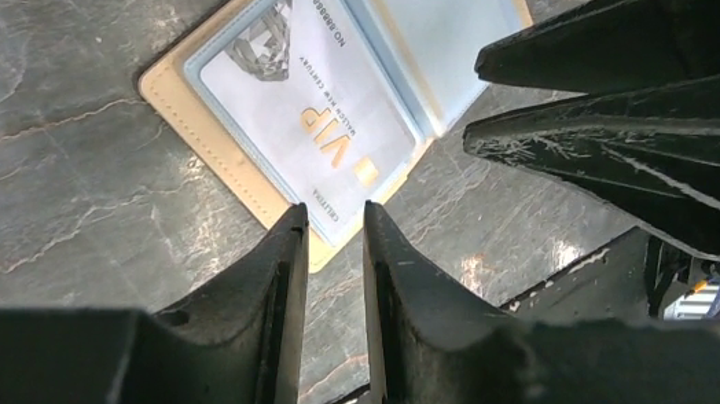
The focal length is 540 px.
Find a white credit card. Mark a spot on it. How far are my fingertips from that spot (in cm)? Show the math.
Where the fingertips would meet: pixel (333, 219), depth ≈ 14.9 cm
White credit card: pixel (300, 84), depth ≈ 19.2 cm
Ahead = object depth - fingertip depth = 19.2 - 14.9 = 4.3 cm
Right of the fingertips ≈ -1.2 cm
Down from the fingertips ≈ -4.2 cm
Straight-line distance = sqrt(ahead^2 + right^2 + down^2) = sqrt(4.3^2 + (-1.2)^2 + (-4.2)^2) = 6.1 cm
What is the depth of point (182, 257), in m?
0.191
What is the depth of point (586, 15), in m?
0.152
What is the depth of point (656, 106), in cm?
12.8
